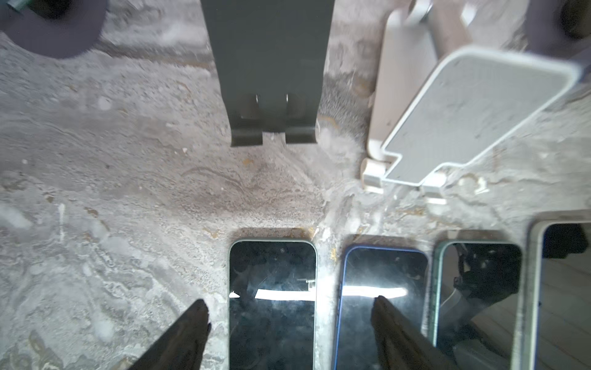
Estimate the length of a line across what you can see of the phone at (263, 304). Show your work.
Actual span ≈ 7.0 cm
Edge pixels: (229, 304), (315, 304)
Span in the image = 315 - 229 = 86 px
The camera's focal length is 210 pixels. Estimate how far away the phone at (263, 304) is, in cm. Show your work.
Depth = focal length · actual span / span in the image = 210 · 7.0 / 86 = 17.1 cm
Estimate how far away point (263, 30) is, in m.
0.09
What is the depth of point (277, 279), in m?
0.17
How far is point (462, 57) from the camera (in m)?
0.09
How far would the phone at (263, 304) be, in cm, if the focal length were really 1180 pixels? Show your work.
Depth = focal length · actual span / span in the image = 1180 · 7.0 / 86 = 96.0 cm
